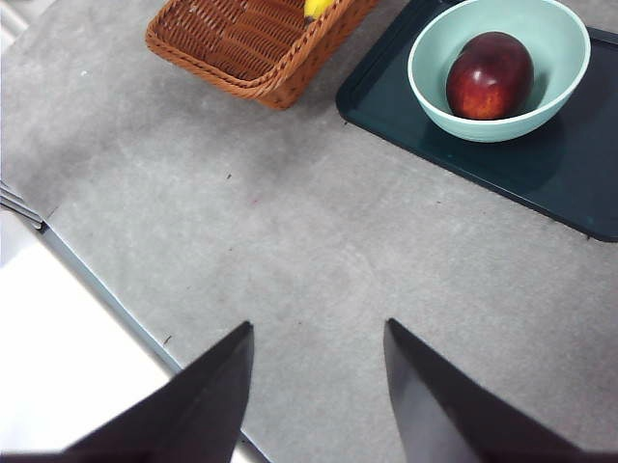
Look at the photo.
Along the gripper's pointing direction, the dark tray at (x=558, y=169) lies ahead of the fingertips by 207 mm.
To grasp the dark tray, the jaws have to slide right.
Pointing the fingers straight at the bowl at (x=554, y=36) calls for a shift of 170 mm right and 89 mm up.
To be level with the bowl, the gripper must still advance 238 mm.
